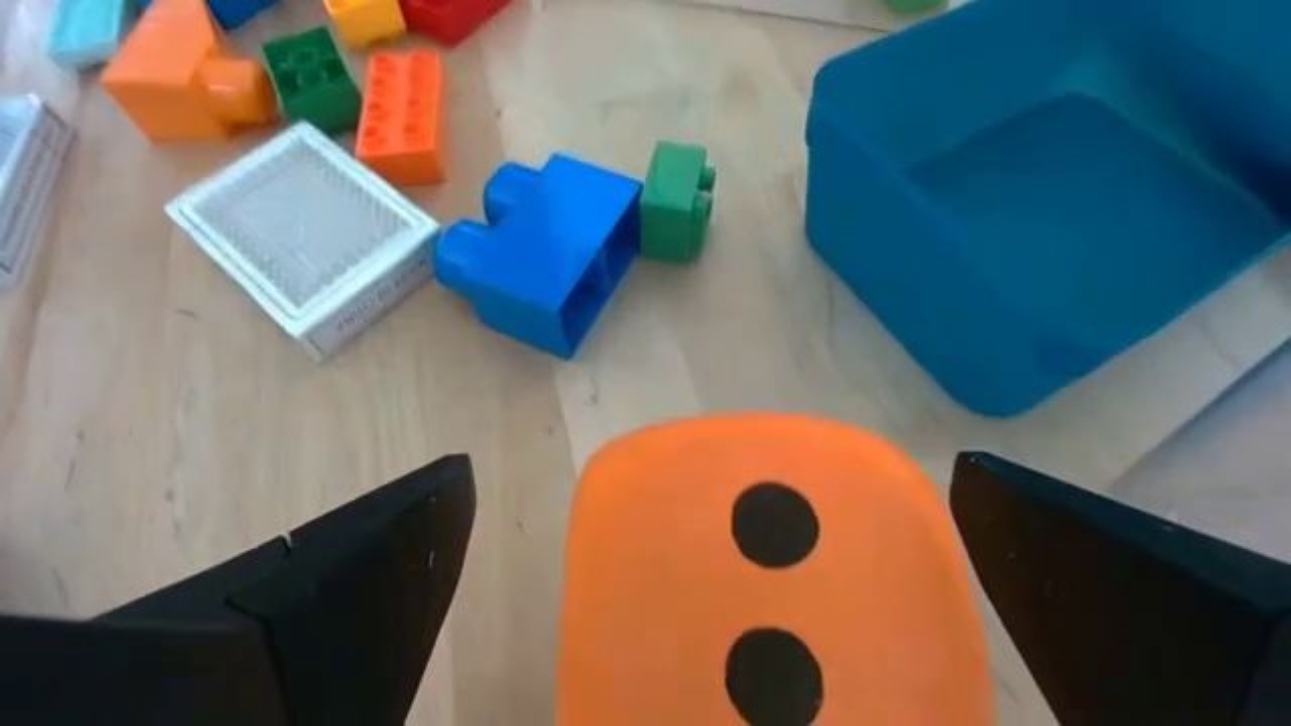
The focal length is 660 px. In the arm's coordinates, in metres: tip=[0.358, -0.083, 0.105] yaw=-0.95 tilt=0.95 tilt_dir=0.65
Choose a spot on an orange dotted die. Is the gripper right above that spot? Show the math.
Orange dotted die: at (767, 575)
Going straight down, the gripper lands at: (707, 522)
Offset right in the picture ~ 0.010 m
Offset up in the picture ~ -0.011 m
Picture right, in the arm's axes = (cos(yaw), sin(yaw)) = (cos(-0.95), sin(-0.95)) = (0.582, -0.813)
Picture up, in the arm's axes = (-sin(yaw), cos(yaw)) = (0.813, 0.582)
Move = offset right * picture right + offset up * picture up = 0.010 * (0.582, -0.813) + (-0.011) * (0.813, 0.582) = (-0.003, -0.015) m
New position = tip + move = (0.358, -0.083) + (-0.003, -0.015) = (0.355, -0.098) m
Distance to move = sqrt((-0.003)**2 + (-0.015)**2) = 0.015 m
Lined up (within 0.02 m)? 0.015 < 0.02, so yes
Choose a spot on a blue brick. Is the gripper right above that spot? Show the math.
Blue brick: at (537, 247)
Going straight down, the gripper lands at: (707, 522)
Offset right in the picture ~ -0.052 m
Offset up in the picture ~ 0.112 m
Picture right, in the arm's axes = (cos(yaw), sin(yaw)) = (cos(-0.95), sin(-0.95)) = (0.582, -0.813)
Picture up, in the arm's axes = (-sin(yaw), cos(yaw)) = (0.813, 0.582)
Move = offset right * picture right + offset up * picture up = -0.052 * (0.582, -0.813) + 0.112 * (0.813, 0.582) = (0.061, 0.107) m
New position = tip + move = (0.358, -0.083) + (0.061, 0.107) = (0.419, 0.024) m
Distance to move = sqrt(0.061**2 + 0.107**2) = 0.123 m
Lined up (within 0.02 m)? 0.123 >= 0.02, so no
